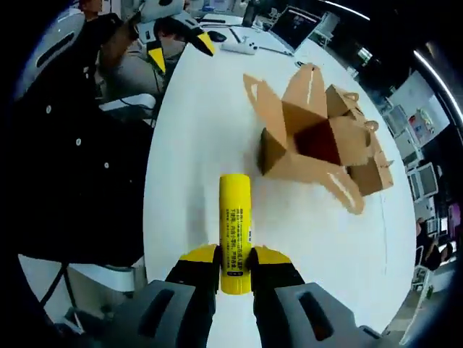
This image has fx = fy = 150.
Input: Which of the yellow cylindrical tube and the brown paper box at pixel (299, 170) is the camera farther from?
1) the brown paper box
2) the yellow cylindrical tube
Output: 1
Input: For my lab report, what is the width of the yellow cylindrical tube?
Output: 2.3 cm
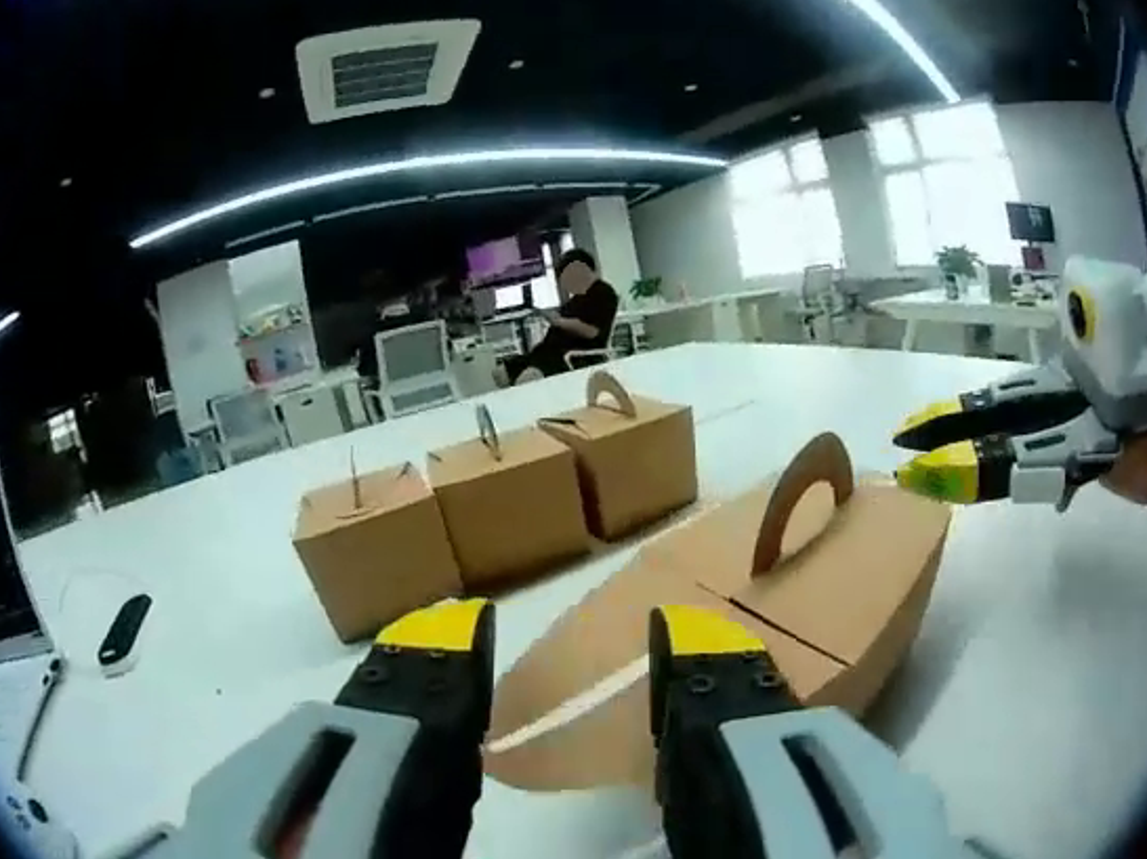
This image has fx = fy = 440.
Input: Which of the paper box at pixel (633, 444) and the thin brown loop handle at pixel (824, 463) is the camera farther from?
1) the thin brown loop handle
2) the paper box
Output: 2
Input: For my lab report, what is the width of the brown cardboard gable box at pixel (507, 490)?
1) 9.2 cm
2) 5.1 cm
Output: 1
